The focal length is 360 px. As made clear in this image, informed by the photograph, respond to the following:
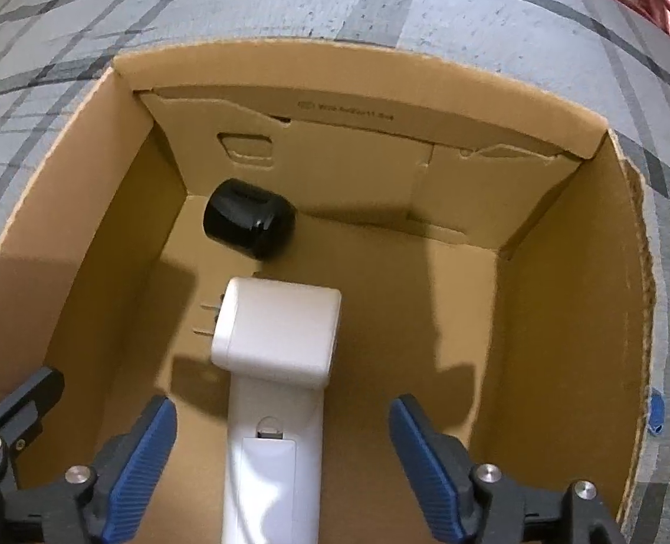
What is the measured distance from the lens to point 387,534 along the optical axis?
14.7 centimetres

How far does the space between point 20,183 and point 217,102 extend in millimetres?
261

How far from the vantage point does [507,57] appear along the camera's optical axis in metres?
0.288

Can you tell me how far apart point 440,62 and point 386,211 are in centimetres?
9.8

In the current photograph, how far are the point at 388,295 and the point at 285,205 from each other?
73 millimetres

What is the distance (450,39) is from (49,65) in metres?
0.508

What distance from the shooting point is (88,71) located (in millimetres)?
309

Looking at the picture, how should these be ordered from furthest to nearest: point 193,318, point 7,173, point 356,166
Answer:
point 7,173
point 193,318
point 356,166

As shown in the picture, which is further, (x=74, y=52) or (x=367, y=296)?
(x=74, y=52)

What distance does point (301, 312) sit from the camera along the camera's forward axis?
148mm

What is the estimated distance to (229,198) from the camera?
0.594 ft

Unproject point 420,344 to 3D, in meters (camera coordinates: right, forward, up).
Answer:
(0.046, 0.186, -0.037)

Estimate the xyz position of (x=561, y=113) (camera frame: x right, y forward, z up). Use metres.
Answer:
(0.086, 0.107, 0.060)

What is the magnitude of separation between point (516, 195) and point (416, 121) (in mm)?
63

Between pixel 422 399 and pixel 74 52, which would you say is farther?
pixel 74 52

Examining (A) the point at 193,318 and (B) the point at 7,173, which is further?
(B) the point at 7,173

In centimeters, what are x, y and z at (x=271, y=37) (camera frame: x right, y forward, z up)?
(-5.3, 29.6, 23.0)

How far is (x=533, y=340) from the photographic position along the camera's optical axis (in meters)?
0.151

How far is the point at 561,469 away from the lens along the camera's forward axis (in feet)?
0.312

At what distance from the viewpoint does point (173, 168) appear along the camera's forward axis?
196 mm

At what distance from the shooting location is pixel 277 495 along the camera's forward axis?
13.6 centimetres

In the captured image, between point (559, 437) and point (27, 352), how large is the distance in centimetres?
20.9

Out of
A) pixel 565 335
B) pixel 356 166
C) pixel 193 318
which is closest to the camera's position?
pixel 565 335
